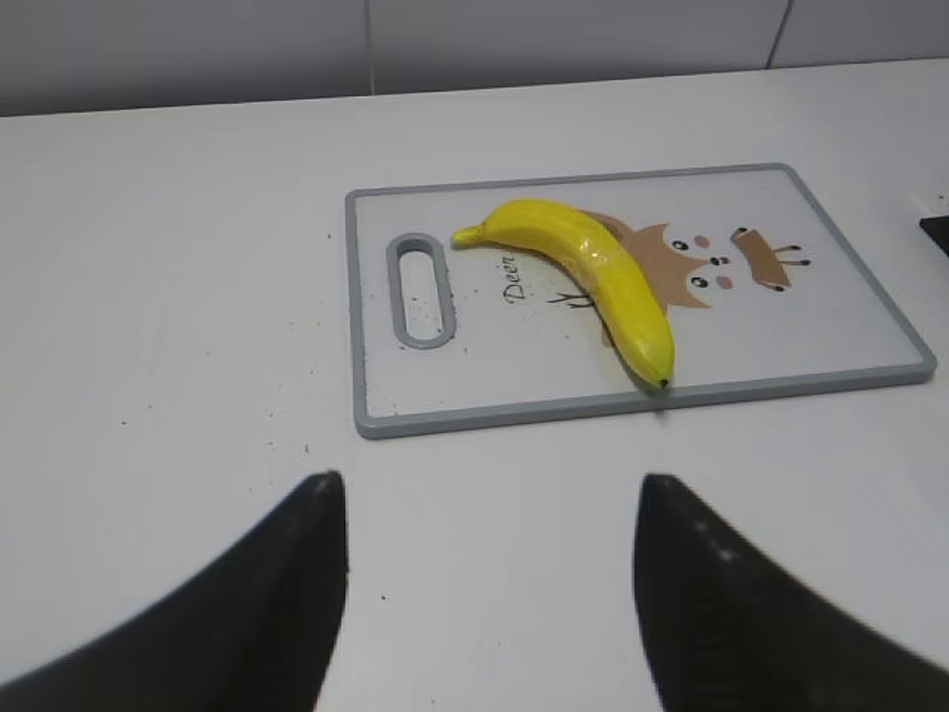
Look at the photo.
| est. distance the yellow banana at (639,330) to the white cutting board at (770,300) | 12.1 centimetres. |
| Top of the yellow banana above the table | 3.8 centimetres. |
